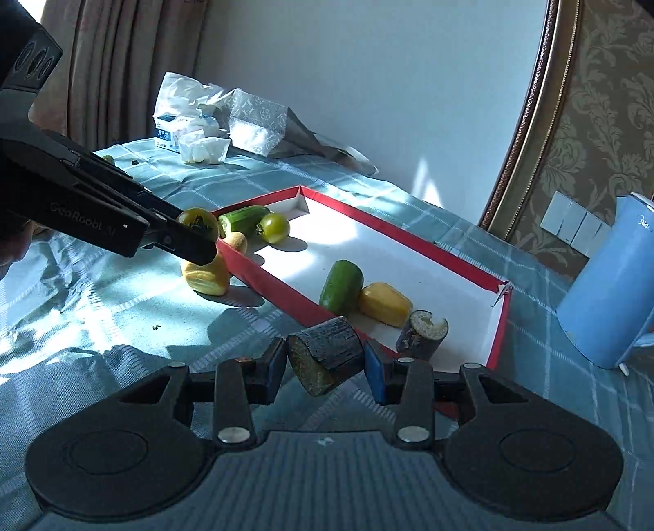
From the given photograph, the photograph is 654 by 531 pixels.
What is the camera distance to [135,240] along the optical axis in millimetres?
117

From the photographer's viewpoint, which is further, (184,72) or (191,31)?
(184,72)

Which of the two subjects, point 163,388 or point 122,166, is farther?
point 122,166

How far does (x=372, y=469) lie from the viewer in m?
0.047

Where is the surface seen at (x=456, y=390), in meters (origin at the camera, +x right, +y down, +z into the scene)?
(0.040, 0.036, 0.081)

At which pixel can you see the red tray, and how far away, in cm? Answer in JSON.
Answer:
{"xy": [262, 282], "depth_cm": 26.5}

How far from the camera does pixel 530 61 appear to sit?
0.438 metres

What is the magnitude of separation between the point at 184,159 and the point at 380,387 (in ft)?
1.875

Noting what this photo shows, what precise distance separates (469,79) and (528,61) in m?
0.161

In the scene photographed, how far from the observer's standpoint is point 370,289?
0.278m

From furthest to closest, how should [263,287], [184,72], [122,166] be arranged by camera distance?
[184,72] > [122,166] > [263,287]

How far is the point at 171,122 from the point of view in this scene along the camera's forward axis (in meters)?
0.551

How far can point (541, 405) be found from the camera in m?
0.056

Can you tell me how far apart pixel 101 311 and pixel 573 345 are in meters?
0.552

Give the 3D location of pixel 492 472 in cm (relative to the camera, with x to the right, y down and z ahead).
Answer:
(3.1, 3.7, 4.1)

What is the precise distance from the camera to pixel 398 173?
30.93 inches

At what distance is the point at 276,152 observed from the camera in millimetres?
598

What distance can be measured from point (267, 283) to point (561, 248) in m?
0.636
